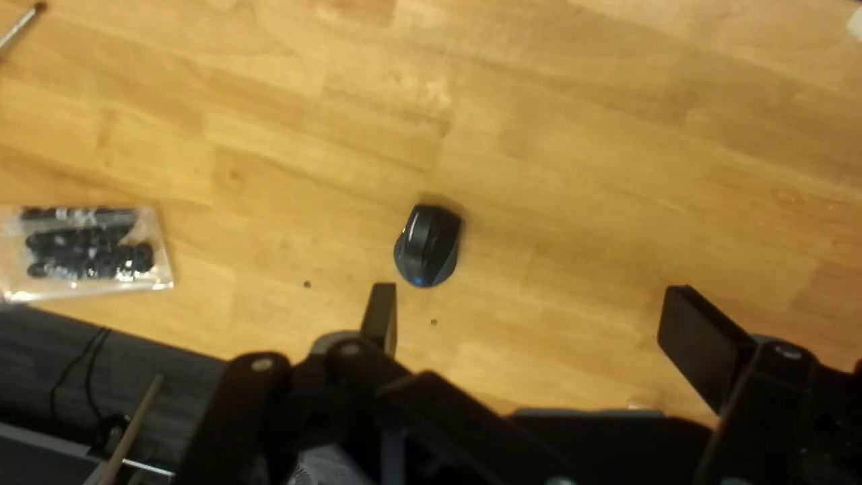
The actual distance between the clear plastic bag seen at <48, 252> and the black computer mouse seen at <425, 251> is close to seventeen inches.
